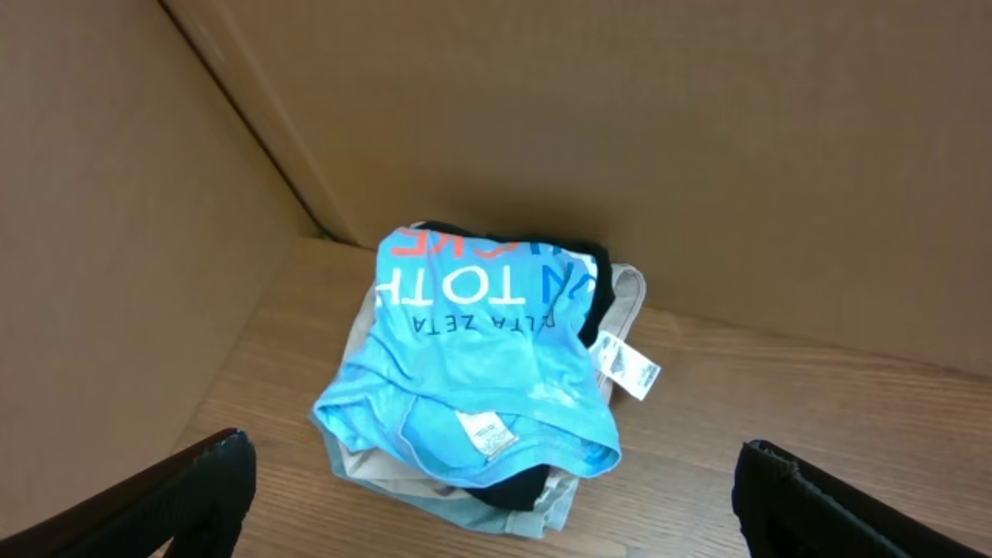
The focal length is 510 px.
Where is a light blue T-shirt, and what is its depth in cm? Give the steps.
Location: (473, 349)
Edge pixels: (459, 486), (488, 241)
Size in the image = sqrt((488 - 459)**2 + (486 - 241)**2) = 247 px
Physical size ~ 20.0 cm
Depth = focal length * physical size / size in the image = 510 * 20.0 / 247 = 41.3 cm
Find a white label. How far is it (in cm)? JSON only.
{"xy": [490, 436], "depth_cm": 37.3}
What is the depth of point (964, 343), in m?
0.472
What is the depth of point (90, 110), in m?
0.387
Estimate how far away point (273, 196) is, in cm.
61.5
